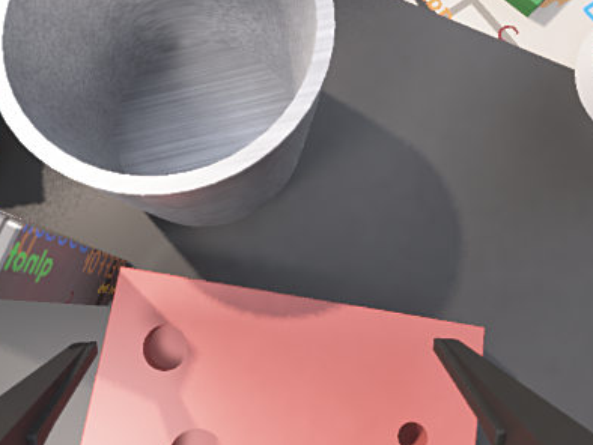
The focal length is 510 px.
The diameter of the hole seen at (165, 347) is 0.6 inches.
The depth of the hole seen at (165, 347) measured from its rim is 0.3 inches.
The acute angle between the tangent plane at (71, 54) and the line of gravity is 4°.
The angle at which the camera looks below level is 79°.
